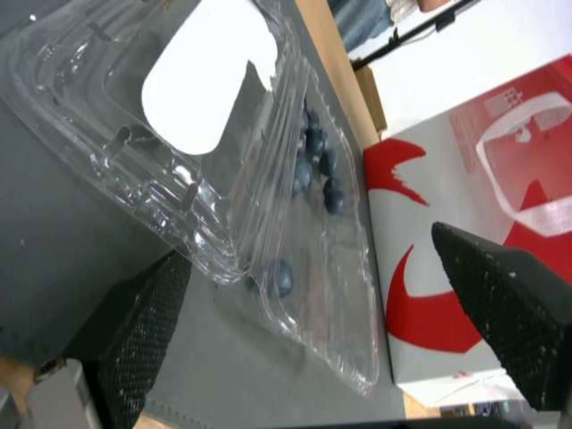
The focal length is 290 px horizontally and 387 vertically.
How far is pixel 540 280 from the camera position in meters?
0.075

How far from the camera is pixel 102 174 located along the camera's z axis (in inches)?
4.32

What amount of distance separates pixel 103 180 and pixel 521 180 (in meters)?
0.409

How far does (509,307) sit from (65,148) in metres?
0.145

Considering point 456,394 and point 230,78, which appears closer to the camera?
point 230,78

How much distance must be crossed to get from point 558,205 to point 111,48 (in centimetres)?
36.9

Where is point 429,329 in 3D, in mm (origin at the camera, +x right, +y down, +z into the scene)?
(177, 100, 350)

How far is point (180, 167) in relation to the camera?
0.137m

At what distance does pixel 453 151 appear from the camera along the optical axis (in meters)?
0.400

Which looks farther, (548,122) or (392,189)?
(392,189)

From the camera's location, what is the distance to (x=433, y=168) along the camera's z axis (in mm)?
408

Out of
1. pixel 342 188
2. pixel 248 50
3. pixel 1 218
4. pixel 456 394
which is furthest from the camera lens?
pixel 456 394

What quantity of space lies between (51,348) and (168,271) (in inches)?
1.43

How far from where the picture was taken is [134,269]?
11.2 centimetres

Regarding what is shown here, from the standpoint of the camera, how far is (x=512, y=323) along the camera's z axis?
0.076 m

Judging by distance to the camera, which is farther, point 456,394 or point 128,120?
point 456,394

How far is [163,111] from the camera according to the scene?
0.117 m

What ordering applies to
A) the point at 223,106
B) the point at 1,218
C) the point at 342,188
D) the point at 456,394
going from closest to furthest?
the point at 1,218 < the point at 223,106 < the point at 342,188 < the point at 456,394

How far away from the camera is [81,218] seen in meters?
0.100

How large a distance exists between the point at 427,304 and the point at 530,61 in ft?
9.298

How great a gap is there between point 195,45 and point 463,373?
35.9 centimetres

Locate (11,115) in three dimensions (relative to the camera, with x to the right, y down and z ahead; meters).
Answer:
(-0.086, -0.025, 0.089)

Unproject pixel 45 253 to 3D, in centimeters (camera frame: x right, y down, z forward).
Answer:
(-7.5, 0.7, 8.9)
